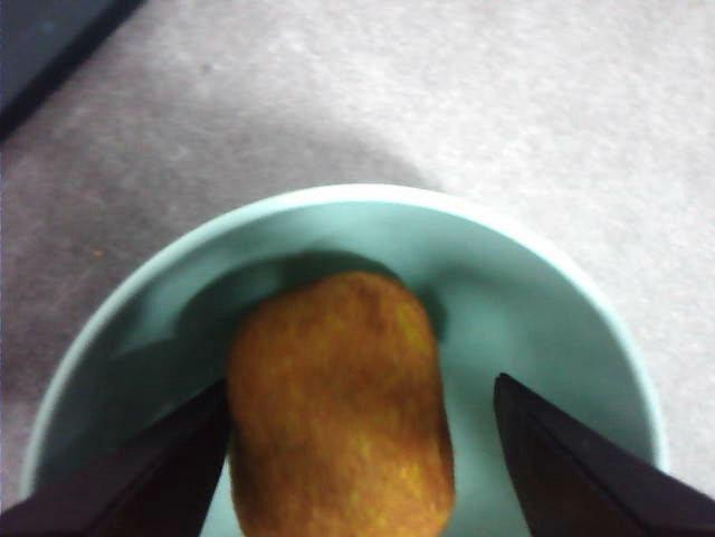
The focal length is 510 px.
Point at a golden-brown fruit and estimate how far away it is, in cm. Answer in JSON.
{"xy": [341, 448], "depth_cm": 10.0}
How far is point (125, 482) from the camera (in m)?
0.079
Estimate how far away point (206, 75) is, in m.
0.147
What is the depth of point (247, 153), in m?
0.149
